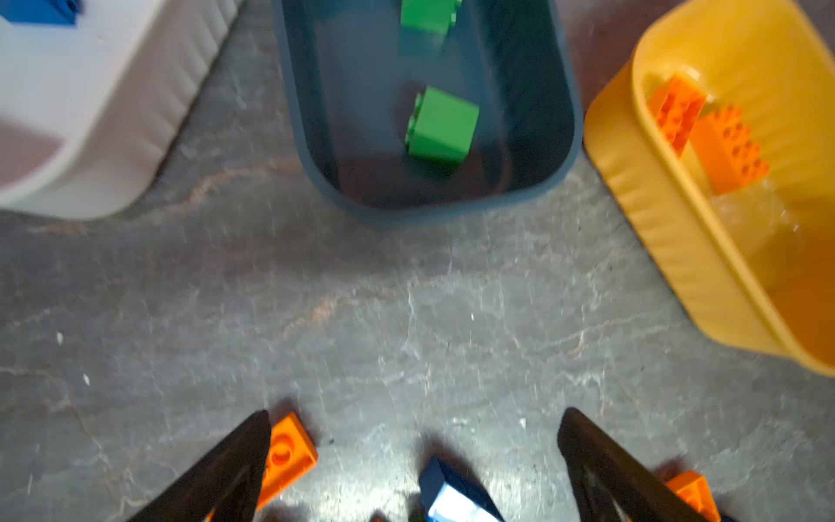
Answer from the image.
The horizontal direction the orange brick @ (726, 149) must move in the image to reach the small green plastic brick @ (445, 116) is left.
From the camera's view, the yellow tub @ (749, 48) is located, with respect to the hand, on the right.
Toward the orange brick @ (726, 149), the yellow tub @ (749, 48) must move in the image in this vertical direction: down.
